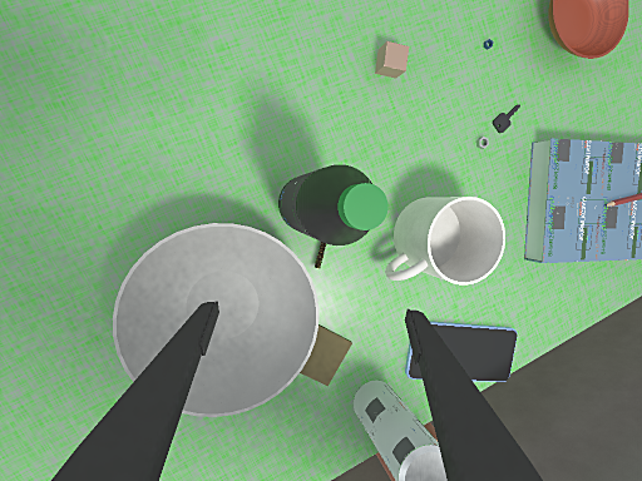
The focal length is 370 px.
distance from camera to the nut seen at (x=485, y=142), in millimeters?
It's roughly 461 mm from the lens.

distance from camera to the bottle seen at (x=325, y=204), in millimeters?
It's roughly 263 mm from the lens.

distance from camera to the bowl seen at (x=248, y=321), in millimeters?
It's roughly 414 mm from the lens.

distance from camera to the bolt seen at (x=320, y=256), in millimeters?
It's roughly 419 mm from the lens.

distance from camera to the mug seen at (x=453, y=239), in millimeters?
It's roughly 464 mm from the lens.

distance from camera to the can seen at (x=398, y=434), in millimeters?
It's roughly 360 mm from the lens.

